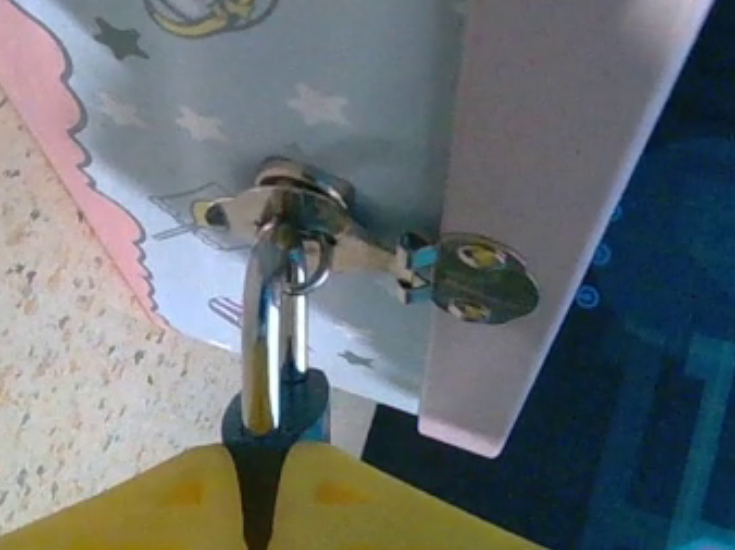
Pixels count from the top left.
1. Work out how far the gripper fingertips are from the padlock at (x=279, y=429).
Roughly 9 mm.
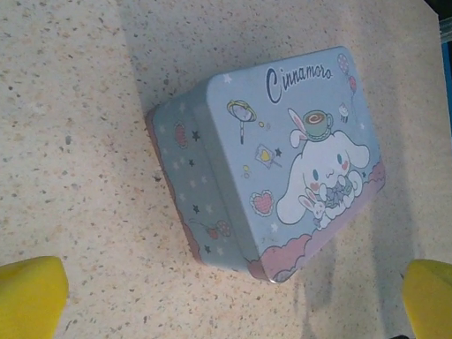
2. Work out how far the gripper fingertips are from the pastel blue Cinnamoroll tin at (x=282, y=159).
Roughly 132 mm.
